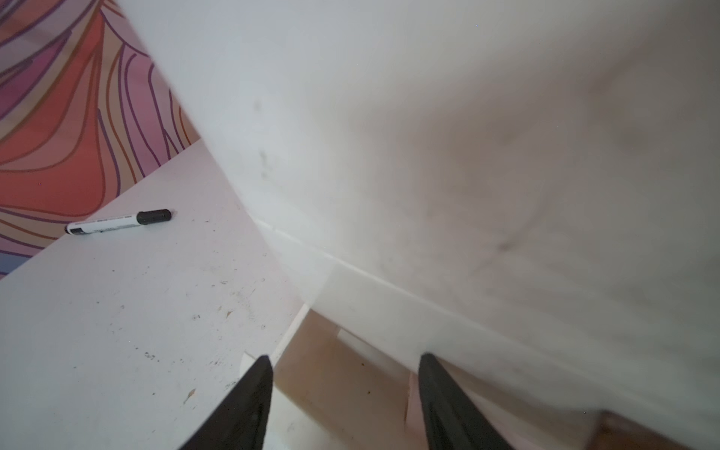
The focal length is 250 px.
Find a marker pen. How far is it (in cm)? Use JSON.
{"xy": [146, 218], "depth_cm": 33.1}
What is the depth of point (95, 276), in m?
0.296
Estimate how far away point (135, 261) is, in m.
0.302
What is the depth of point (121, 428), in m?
0.195
